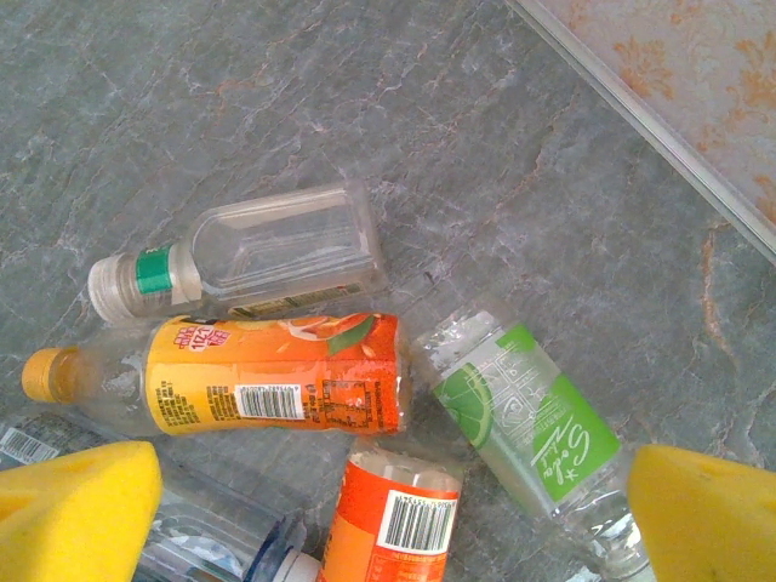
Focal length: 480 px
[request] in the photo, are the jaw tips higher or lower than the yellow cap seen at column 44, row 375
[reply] lower
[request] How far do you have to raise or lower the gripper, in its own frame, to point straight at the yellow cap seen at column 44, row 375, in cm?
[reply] down 7.8 cm
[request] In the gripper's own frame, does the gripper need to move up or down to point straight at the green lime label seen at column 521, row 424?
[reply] down
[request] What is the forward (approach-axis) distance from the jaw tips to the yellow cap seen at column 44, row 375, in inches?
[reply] 5.3 in
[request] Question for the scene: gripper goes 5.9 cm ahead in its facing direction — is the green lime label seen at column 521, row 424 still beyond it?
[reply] yes
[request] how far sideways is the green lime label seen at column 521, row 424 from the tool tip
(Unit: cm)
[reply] right 5.8 cm
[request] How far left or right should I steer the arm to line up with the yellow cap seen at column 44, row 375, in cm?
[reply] left 18.5 cm
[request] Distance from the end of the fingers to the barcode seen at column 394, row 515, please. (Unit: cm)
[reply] 12.8 cm
